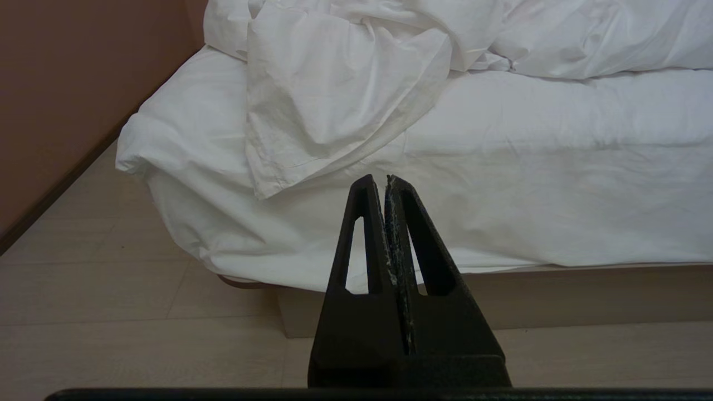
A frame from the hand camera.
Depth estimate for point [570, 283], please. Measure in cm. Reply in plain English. Around 75.8 cm.
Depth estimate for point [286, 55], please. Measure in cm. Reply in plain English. Around 44.4 cm.
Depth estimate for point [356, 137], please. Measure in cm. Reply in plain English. Around 46.1 cm.
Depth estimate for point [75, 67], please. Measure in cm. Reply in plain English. Around 137.1 cm.
